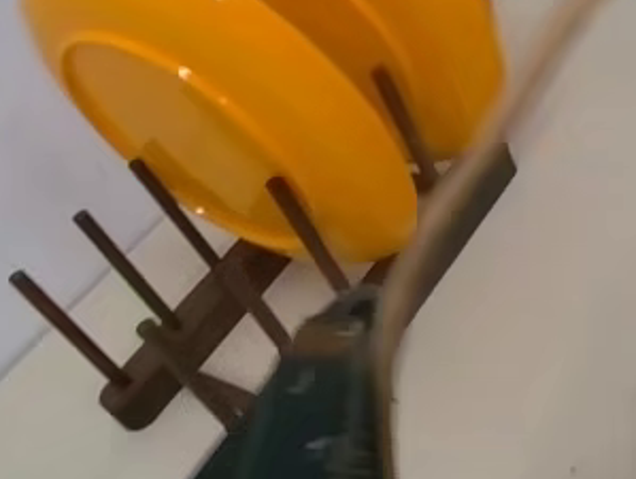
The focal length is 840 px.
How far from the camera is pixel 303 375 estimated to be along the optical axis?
3.19 inches

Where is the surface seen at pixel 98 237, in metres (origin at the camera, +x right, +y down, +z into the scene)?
(-0.101, -0.001, 0.414)

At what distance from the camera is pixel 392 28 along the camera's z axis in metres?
0.339

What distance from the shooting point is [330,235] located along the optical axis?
35.8 centimetres

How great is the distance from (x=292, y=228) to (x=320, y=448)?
0.915ft

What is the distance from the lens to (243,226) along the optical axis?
1.345 ft

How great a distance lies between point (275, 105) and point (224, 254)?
0.181 meters

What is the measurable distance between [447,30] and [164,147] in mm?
135

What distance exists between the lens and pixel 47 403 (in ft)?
1.554

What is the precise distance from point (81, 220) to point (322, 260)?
125mm

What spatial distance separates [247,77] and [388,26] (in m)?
0.076

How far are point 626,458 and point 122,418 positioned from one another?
240mm

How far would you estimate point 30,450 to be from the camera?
451 mm

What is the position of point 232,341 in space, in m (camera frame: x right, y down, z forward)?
(-0.040, 0.050, 0.425)

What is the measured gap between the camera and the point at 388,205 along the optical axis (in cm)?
33.5

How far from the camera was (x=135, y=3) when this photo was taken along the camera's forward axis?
0.992ft

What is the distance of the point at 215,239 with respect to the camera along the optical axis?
474mm

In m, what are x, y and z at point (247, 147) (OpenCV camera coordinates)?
(-0.025, -0.034, 0.323)
